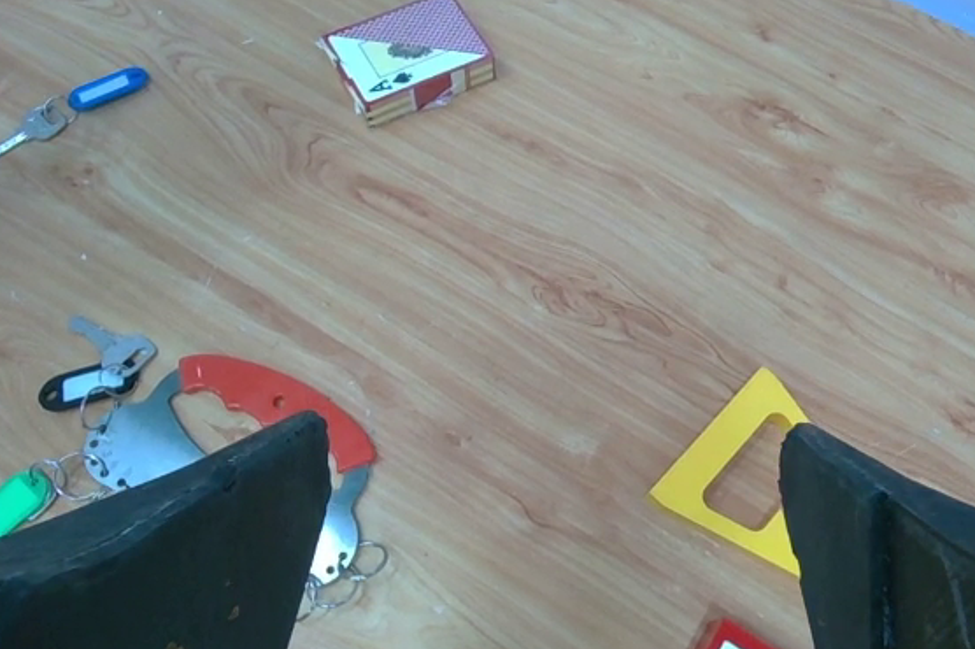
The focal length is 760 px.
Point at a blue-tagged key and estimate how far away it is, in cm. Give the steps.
Location: (118, 83)
Edge pixels: (69, 104), (147, 73)
Size in pixels = sqrt((147 - 69)^2 + (104 - 73)^2) = 84 px
Actual size ≈ 4.9 cm
Distance = focal length * actual size / size in pixels = 760 * 4.9 / 84 = 44.3 cm
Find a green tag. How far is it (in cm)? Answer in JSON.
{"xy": [25, 493], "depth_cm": 36.7}
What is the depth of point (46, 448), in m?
0.38
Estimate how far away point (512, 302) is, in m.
0.43
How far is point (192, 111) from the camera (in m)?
0.47
